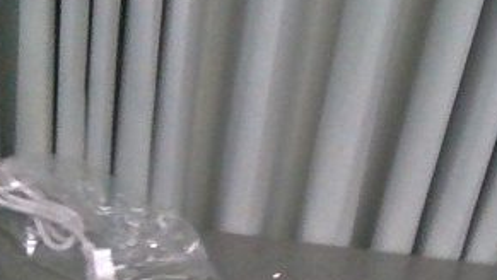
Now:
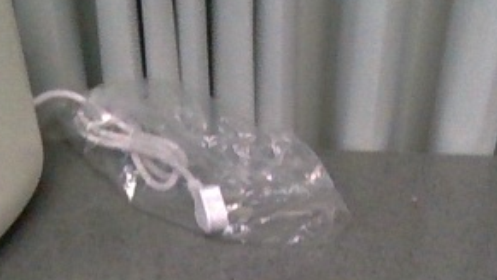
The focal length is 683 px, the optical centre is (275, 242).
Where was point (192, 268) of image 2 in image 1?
out of view
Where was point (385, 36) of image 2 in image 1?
[263, 140]
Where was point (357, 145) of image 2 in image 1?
[234, 229]
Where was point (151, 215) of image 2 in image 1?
[46, 271]
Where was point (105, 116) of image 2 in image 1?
[13, 183]
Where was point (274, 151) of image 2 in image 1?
[160, 224]
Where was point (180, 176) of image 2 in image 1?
[76, 240]
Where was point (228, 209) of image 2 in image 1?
[115, 268]
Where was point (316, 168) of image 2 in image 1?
[195, 241]
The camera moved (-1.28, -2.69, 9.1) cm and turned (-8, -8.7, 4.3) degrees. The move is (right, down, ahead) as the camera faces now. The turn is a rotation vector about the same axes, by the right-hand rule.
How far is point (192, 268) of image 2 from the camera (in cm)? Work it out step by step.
In image 1: out of view, so can't triangulate
Estimated depth: about 45.1 cm
